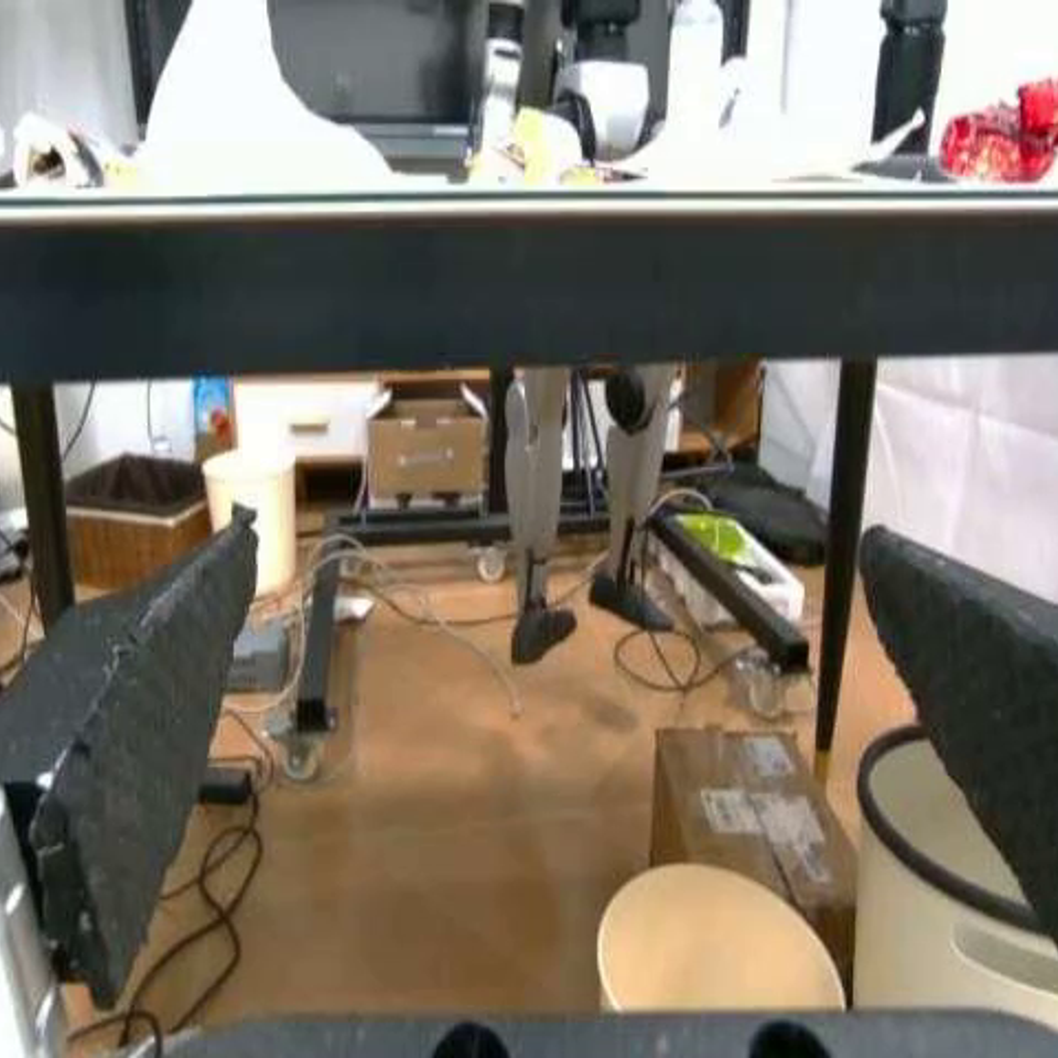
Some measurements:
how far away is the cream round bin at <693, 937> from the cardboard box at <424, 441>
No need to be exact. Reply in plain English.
Straight line: 1.5 m.
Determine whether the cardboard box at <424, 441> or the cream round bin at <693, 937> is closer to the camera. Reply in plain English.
The cream round bin, it seems.
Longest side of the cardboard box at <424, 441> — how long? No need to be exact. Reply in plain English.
It measures roughly 0.3 m.
